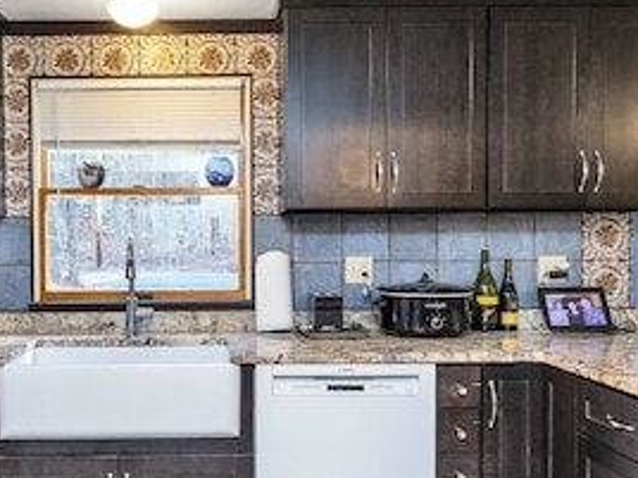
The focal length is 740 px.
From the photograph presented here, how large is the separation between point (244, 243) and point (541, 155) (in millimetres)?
1205

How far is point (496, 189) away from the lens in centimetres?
293

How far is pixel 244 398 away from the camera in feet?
7.92

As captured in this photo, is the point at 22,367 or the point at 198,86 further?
the point at 198,86

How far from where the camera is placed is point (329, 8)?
2807mm

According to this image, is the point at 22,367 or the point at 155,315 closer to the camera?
the point at 22,367

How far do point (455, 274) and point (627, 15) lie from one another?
1159 millimetres

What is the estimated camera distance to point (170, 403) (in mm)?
2353

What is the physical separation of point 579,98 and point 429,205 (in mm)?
687

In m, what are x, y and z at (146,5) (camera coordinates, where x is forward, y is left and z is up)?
(2.48, 0.60, 0.80)

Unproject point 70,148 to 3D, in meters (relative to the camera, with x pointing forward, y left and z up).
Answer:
(3.03, 1.06, 0.38)

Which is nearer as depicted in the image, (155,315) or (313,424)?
(313,424)

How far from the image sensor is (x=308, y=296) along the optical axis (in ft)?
10.2

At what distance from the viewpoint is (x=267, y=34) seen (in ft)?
10.2

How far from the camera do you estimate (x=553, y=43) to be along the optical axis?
294cm

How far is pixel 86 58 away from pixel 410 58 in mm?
1312

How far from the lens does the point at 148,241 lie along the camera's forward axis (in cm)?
307

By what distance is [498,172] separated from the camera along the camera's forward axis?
2.93 metres

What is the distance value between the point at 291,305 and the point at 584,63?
1437 mm

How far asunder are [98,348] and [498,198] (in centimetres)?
163

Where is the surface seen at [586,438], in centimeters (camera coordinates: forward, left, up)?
(231, -77, -59)
